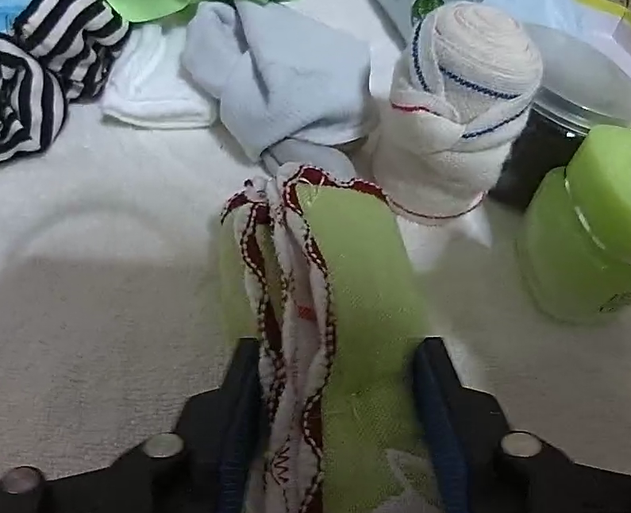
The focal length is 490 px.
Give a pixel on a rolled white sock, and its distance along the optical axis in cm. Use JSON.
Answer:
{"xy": [458, 106], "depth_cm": 13.7}

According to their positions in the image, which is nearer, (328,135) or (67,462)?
(67,462)

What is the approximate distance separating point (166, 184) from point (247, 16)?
0.069 metres

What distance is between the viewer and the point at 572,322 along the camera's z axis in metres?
0.161

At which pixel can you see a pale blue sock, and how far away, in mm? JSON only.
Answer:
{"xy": [282, 82], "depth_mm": 156}

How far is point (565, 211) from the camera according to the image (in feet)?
0.476

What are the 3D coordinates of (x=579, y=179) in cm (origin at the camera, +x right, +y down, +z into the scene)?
(8.4, -2.4, 13.8)

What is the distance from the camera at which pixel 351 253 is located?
0.380ft

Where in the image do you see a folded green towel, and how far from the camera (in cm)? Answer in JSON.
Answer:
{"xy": [355, 321], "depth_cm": 10.8}

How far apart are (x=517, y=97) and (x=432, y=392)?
9.2cm

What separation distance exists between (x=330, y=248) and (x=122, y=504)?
7.3cm

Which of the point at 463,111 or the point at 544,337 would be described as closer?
the point at 463,111

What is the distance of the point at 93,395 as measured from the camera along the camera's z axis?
0.407 feet

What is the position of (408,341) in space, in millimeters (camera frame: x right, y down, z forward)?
(21, 20, 111)

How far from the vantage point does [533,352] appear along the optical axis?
0.504ft

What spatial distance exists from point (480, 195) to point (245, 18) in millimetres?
108

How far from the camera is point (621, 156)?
0.432 feet

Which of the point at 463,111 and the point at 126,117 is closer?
the point at 463,111

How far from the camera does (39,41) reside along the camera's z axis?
0.149m

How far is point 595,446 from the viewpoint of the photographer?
134 mm
